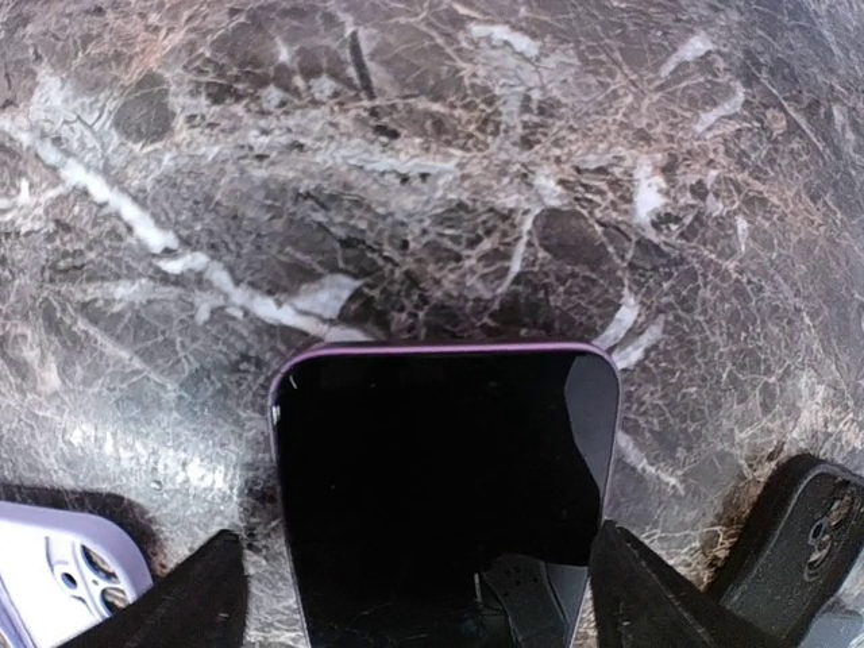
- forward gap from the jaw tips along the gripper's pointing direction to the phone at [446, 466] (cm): 1.1
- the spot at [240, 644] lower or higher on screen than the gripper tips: lower
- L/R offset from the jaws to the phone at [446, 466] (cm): 0.5 to the right
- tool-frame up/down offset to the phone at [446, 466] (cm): 1.9 up
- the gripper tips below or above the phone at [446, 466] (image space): below
